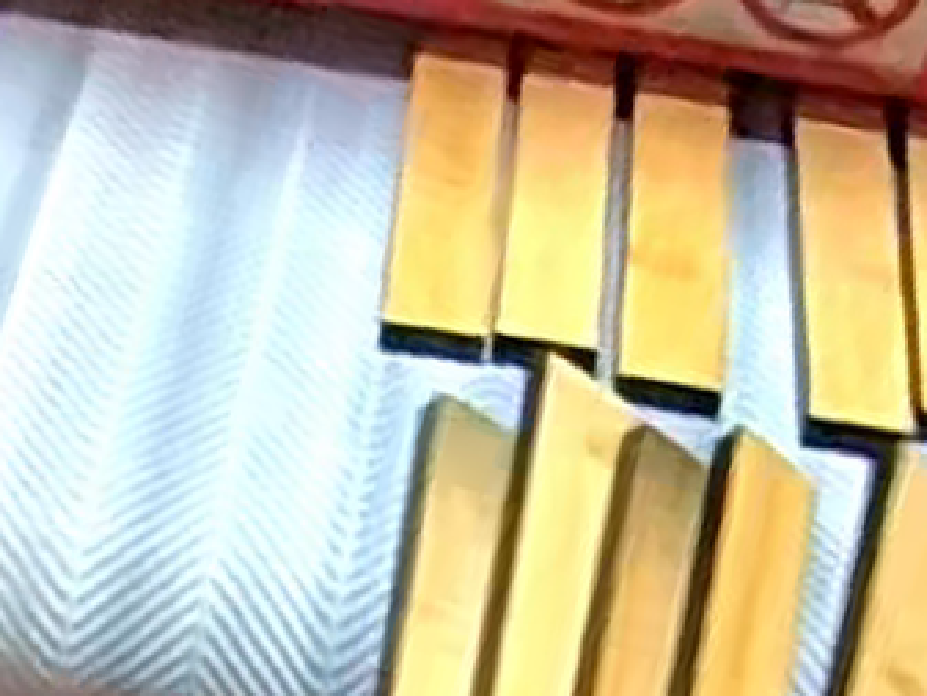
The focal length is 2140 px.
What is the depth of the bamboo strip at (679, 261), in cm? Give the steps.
Opposite edges: (689, 79), (668, 397)
Actual size ≈ 12.6 cm
Size in pixels = √((689 - 668)² + (397 - 79)²) = 319 px
Distance = focal length · actual size / size in pixels = 2140 · 12.6 / 319 = 84.5 cm
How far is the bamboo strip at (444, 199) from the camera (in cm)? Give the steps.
Opposite edges: (468, 46), (434, 346)
Actual size ≈ 11.9 cm
Size in pixels = √((468 - 434)² + (346 - 46)²) = 302 px
Distance = focal length · actual size / size in pixels = 2140 · 11.9 / 302 = 84.3 cm
